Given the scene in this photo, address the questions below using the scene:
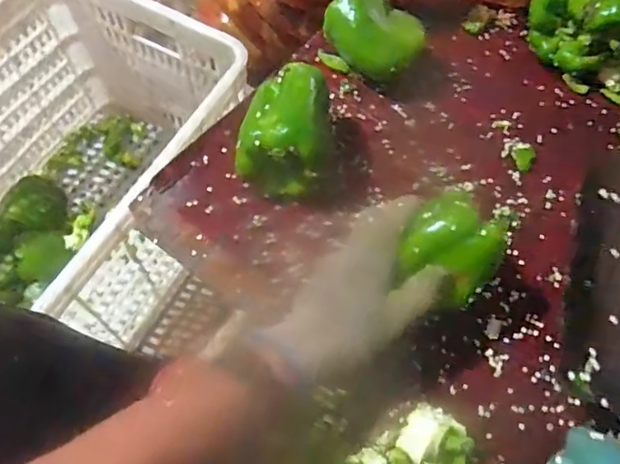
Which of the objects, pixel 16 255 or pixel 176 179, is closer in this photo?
pixel 176 179

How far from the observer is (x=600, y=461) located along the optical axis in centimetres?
30.1

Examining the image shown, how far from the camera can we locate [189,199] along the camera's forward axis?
1.690ft

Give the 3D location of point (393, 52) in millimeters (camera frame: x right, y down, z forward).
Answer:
(88, -189, 562)

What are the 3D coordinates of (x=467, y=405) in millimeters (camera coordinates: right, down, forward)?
(130, 143, 443)

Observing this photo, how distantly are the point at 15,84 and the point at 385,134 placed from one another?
0.59 metres

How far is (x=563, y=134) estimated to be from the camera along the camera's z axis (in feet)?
1.85

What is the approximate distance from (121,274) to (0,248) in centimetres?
27.7

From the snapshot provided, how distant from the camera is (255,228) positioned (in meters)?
0.51

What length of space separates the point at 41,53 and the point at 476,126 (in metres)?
0.66

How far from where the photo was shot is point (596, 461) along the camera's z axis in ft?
0.99

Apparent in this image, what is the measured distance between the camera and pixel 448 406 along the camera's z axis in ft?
1.47

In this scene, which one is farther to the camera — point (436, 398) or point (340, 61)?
point (340, 61)

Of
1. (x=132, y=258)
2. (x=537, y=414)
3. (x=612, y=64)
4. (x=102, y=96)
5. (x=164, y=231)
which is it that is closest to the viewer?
(x=537, y=414)

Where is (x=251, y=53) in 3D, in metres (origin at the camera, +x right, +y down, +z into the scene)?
(-0.096, -0.294, 0.892)

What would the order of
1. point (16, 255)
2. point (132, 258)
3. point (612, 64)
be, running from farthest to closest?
point (16, 255), point (132, 258), point (612, 64)

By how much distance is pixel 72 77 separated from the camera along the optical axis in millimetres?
905

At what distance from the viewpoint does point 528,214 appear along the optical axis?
20.39 inches

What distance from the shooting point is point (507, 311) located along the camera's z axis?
478 millimetres

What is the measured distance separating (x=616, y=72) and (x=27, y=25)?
77.7 cm

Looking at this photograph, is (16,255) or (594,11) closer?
(594,11)

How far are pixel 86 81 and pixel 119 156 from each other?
13.6 cm

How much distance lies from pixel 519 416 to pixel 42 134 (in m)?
0.83
